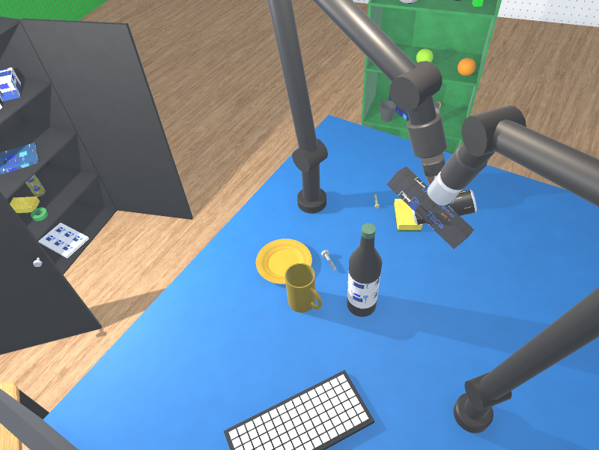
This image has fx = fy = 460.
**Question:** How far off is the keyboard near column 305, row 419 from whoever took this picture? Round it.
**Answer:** roughly 1.0 m

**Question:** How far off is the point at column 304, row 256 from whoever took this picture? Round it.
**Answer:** roughly 1.3 m

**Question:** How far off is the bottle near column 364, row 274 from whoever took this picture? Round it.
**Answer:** roughly 1.0 m

